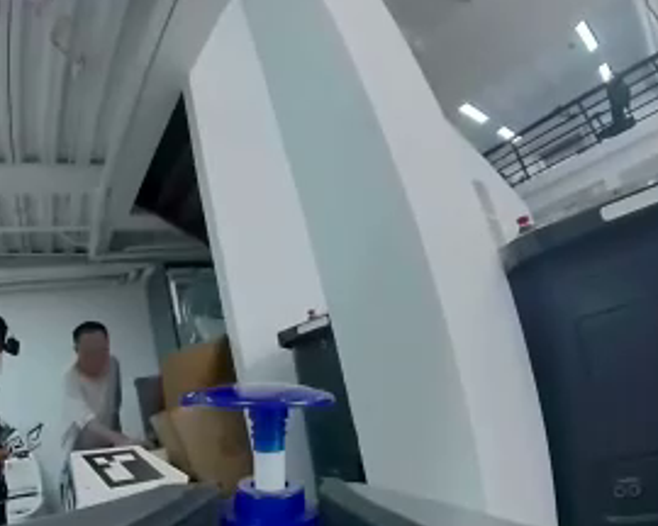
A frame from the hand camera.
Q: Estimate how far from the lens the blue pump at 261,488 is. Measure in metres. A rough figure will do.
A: About 0.09 metres
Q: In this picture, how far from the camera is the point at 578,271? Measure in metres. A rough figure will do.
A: About 0.60 metres
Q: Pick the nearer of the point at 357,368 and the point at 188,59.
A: The point at 357,368
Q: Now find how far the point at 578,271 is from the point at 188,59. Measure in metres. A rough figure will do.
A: About 1.73 metres
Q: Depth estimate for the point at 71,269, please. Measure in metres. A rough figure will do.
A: About 3.05 metres
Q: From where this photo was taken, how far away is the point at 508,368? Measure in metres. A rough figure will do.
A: About 0.54 metres
